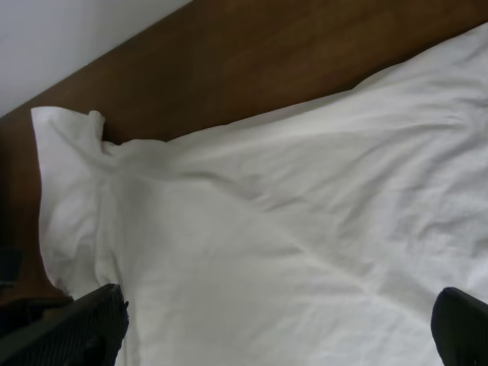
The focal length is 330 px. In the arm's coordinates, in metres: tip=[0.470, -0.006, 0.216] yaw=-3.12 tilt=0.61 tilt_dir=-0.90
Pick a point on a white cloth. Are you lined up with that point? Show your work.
White cloth: at (284, 228)
Going straight down, the gripper lands at: (376, 230)
Offset right in the picture ≈ -0.090 m
Offset up in the picture ≈ -0.001 m
Picture right, in the arm's axes = (cos(yaw), sin(yaw)) = (cos(-3.12), sin(-3.12)) = (-1.000, -0.022)
Picture up, in the arm's axes = (-sin(yaw), cos(yaw)) = (0.022, -1.000)
Move = offset right · picture right + offset up · picture up = -0.090 · (-1.000, -0.022) + (-0.001) · (0.022, -1.000) = (0.090, 0.003) m
Target = tip + move = (0.470, -0.006) + (0.090, 0.003) = (0.560, -0.003) m
Distance to move = √(0.090² + 0.003²) = 0.090 m
Lined up (within 0.02 m)? 0.090 ≥ 0.02, so no
